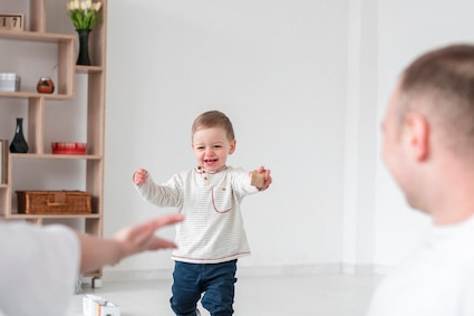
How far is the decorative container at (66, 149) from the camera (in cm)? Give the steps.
Opposite edges: (51, 148), (86, 148)
Actual size ≈ 21.5 cm
Apparent size = 86 - 51 = 35 px
Focal length ≈ 870 px
Distance = focal length * actual size / apparent size = 870 * 21.5 / 35 = 534.4 cm
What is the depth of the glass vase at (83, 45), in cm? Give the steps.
Opposite edges: (83, 29), (83, 65)
Actual size ≈ 21.9 cm
Apparent size = 65 - 29 = 36 px
Distance = focal length * actual size / apparent size = 870 * 21.9 / 36 = 529.2 cm
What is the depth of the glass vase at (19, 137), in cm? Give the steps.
Opposite edges: (18, 117), (18, 153)
Actual size ≈ 21.1 cm
Apparent size = 153 - 117 = 36 px
Distance = focal length * actual size / apparent size = 870 * 21.1 / 36 = 509.9 cm
